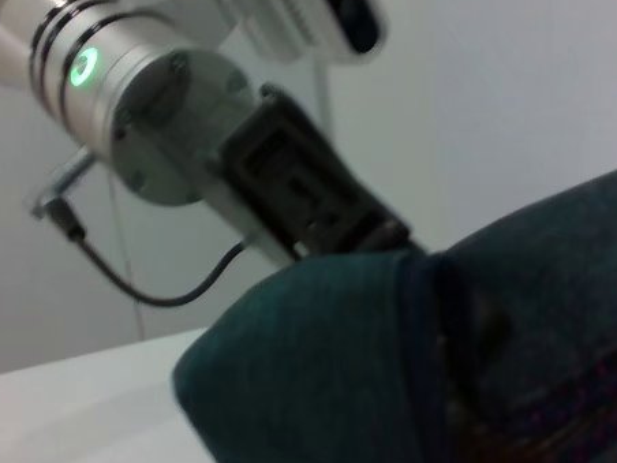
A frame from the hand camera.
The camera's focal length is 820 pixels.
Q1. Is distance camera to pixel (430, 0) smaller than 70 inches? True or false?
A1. True

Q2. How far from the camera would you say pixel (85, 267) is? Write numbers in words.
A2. Fifty-four inches

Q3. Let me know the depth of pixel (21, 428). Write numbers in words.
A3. Twenty inches

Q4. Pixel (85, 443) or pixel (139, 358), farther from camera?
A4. Pixel (139, 358)

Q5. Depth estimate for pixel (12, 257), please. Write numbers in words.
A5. Fifty-three inches

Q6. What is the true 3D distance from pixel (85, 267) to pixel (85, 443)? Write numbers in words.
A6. Thirty-six inches

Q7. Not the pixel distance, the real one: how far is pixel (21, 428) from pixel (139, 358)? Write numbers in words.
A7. Four inches

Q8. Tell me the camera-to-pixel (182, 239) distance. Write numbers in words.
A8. Fifty-four inches

